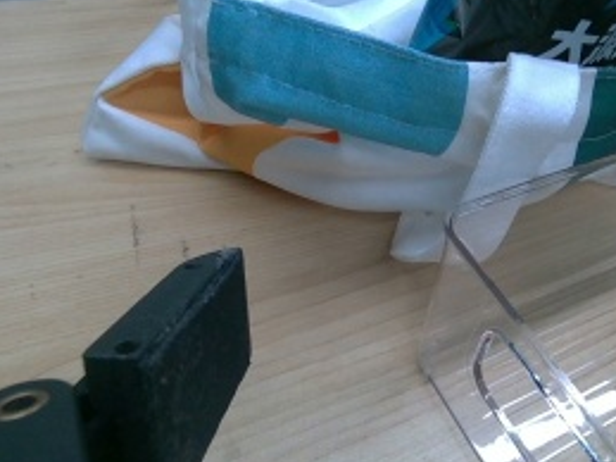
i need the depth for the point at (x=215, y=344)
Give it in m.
0.085 meters
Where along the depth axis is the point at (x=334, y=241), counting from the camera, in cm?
25.5 centimeters
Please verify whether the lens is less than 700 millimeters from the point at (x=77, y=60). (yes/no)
yes
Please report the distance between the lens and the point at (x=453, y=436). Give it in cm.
18.3 centimeters
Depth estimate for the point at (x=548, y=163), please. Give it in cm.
17.6 centimeters
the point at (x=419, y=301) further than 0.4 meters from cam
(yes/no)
no
